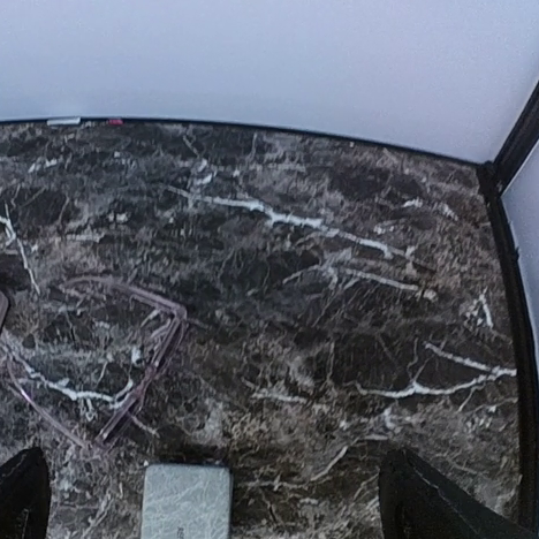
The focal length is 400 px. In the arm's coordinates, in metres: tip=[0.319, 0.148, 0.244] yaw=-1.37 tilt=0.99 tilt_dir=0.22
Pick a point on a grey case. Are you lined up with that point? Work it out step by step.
Grey case: at (186, 509)
Spot straight below the gripper: (223, 486)
Gap right in the image ≈ -0.028 m
Gap up in the image ≈ -0.018 m
Image right, in the arm's axes = (cos(yaw), sin(yaw)) = (cos(-1.37), sin(-1.37)) = (0.199, -0.980)
Image up, in the arm's axes = (-sin(yaw), cos(yaw)) = (0.980, 0.199)
Move = gap right * image right + gap up * image up = -0.028 * (0.199, -0.980) + (-0.018) * (0.980, 0.199) = (-0.023, 0.024) m
New position = tip + move = (0.319, 0.148) + (-0.023, 0.024) = (0.296, 0.172) m
Distance to move = sqrt((-0.023)^2 + 0.024^2) = 0.033 m
Lined up (within 0.02 m)? 0.033 >= 0.02, so no
